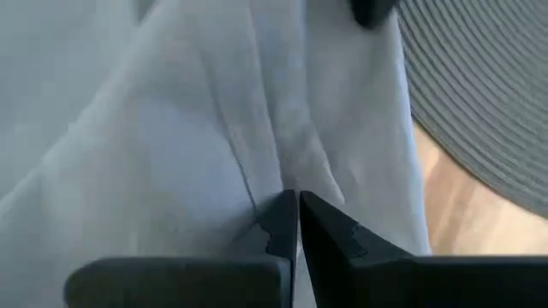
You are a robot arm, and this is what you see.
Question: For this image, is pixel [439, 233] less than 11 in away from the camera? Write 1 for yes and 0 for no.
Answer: 1

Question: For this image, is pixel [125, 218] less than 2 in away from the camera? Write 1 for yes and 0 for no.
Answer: 0

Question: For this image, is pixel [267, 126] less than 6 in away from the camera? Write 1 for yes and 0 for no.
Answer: 1

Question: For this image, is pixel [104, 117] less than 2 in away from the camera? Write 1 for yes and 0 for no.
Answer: 0

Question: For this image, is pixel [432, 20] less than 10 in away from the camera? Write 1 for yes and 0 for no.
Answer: 1

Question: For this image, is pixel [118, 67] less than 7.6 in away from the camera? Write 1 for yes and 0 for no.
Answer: 1

